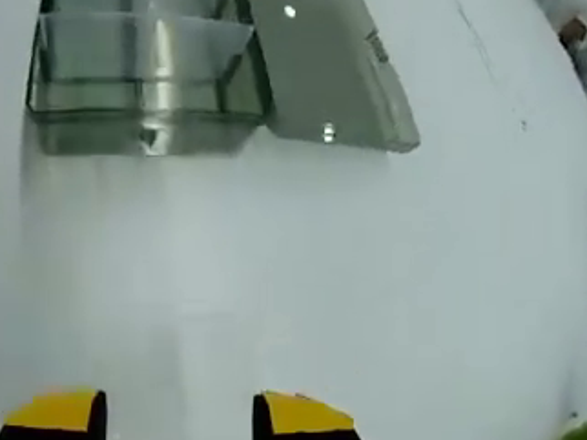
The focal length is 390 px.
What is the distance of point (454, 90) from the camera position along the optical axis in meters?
0.363

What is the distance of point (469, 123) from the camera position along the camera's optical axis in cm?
35.6

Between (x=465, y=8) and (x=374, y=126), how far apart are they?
0.401m

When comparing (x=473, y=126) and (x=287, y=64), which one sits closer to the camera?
(x=287, y=64)

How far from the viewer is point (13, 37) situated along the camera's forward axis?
0.576 ft

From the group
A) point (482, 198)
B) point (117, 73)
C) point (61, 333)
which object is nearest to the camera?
point (61, 333)

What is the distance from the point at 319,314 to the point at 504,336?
0.203m

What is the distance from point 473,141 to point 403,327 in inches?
8.12

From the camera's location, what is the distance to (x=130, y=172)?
7.47 inches

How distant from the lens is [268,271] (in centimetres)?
21.1

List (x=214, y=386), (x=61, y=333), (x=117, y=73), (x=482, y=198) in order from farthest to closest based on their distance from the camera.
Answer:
(x=482, y=198) → (x=117, y=73) → (x=214, y=386) → (x=61, y=333)

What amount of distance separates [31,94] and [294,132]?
13.0cm

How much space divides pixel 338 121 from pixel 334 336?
126mm

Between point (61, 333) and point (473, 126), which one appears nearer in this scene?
point (61, 333)

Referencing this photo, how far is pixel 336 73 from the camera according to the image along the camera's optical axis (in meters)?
0.247

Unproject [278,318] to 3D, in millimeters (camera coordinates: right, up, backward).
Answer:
(-7, -53, -206)

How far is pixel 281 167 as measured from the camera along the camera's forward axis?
234mm

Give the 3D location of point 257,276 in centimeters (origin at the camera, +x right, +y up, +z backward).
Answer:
(-1.9, -3.0, -20.7)

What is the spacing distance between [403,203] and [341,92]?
0.295 feet

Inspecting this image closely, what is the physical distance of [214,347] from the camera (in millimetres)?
185

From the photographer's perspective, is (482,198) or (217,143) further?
(482,198)

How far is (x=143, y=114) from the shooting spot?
0.504ft

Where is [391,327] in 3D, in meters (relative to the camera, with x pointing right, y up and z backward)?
(0.066, -0.068, -0.240)
